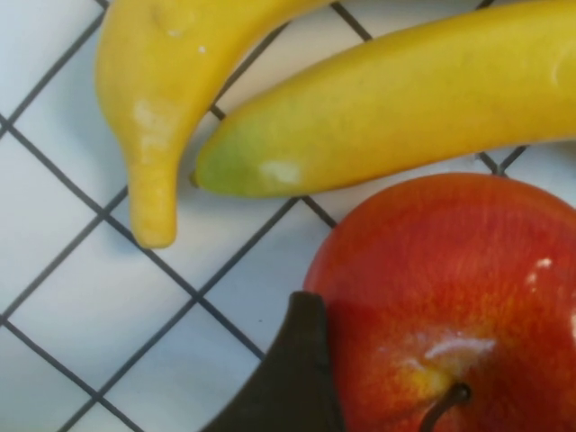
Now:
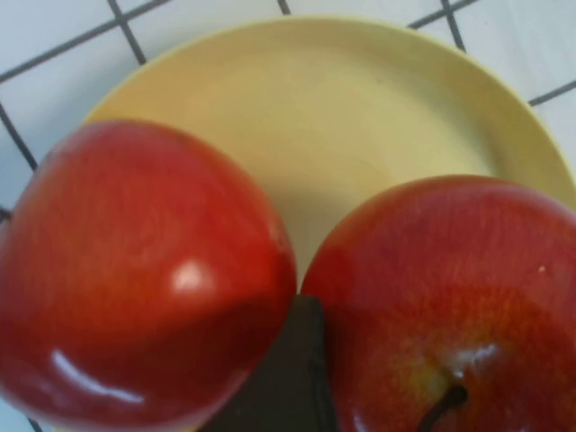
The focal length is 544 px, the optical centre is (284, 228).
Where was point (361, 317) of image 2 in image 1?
moved
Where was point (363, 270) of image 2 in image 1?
moved
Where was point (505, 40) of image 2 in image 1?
[156, 387]
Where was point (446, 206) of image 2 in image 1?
moved
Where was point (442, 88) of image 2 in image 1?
out of view
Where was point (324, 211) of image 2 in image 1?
out of view
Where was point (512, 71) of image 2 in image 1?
[177, 410]
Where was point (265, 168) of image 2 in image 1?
out of view
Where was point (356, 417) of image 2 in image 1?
moved
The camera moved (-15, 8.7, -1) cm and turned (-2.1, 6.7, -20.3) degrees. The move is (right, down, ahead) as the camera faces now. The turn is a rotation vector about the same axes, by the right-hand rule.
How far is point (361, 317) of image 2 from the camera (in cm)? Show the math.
In image 1: it moved, so can't triangulate
Depth ≈ 9.7 cm
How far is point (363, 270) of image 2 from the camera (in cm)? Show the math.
In image 1: it moved, so can't triangulate
Depth ≈ 10.0 cm
